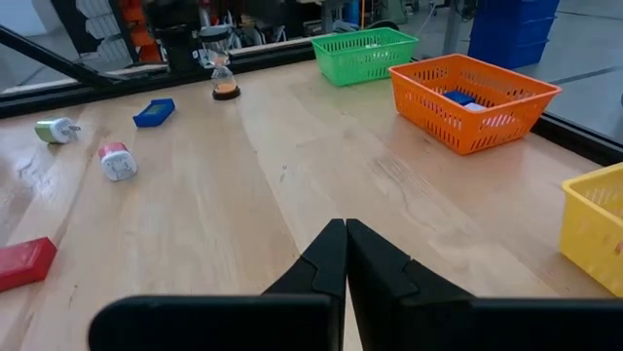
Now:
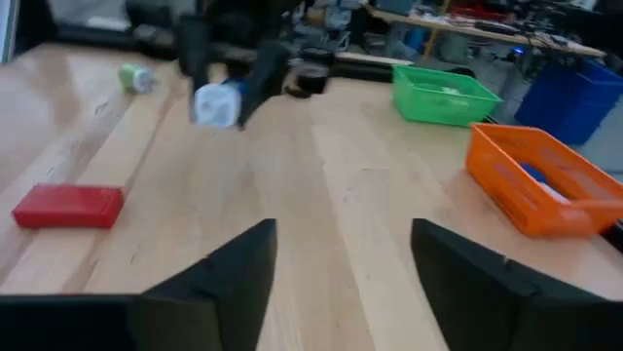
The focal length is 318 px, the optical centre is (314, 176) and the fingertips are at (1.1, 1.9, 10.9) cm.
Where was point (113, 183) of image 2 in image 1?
[45, 236]
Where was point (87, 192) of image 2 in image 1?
[14, 251]
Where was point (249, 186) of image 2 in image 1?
[184, 194]
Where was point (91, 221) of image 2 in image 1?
[21, 278]
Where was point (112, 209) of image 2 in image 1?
[41, 260]
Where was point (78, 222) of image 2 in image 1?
[9, 283]
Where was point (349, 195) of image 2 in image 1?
[286, 173]
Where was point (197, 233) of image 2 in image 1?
[134, 256]
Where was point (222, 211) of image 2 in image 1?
[159, 227]
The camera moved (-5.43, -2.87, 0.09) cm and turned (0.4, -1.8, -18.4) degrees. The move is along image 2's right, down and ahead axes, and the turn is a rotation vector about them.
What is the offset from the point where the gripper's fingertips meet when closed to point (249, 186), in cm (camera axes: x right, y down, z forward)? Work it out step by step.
In image 1: (184, 194)
Lens distortion: small
Corrected for the turn = (184, 194) rotated by (-0.4, 1.8, 18.4) degrees = (196, 156)
Shift in x = 196 − 249 = -53 px
Pixels from centre = 196 − 314 = -118 px
Depth = (focal length × move right − pixels from centre × move ahead) / shift = (318 × (-5.43) − (-118) × 0.09) / (-53) = (-1726.74 − (-10.62)) / (-53) = -1716.12 / (-53) = 32.4 cm
Right of the camera = (x − centre x) × depth / focal length = (249 − 314) × 32.4 / 318 = -6.6 cm
Down from the camera = (y − centre y) × depth / focal length = (186 − 176) × 32.4 / 318 = 1.0 cm
Offset = (right, down, depth) − fingertips = (-6.6, 1.0, 32.4) − (1.1, 1.9, 10.9) = (-7.7, -0.9, 21.5) cm
Between the fingers? no
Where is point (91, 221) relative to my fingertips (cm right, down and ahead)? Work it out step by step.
In image 1: (21, 278)
Lens distortion: small
Corrected for the turn = (21, 278) rotated by (-0.4, 1.8, 18.4) degrees = (22, 184)
Shift in x = 22 − 91 = -69 px
Pixels from centre = 22 − 314 = -292 px
Depth = (focal length × move right − pixels from centre × move ahead) / shift = (318 × (-5.43) − (-292) × 0.09) / (-69) = (-1726.74 − (-26.28)) / (-69) = -1700.46 / (-69) = 24.6 cm
Right of the camera ≈ -17.5 cm
Down from the camera ≈ 3.6 cm
Offset = (right, down, depth) − fingertips = (-17.5, 3.6, 24.6) − (1.1, 1.9, 10.9) = (-18.6, 1.7, 13.7) cm
Between the fingers? no
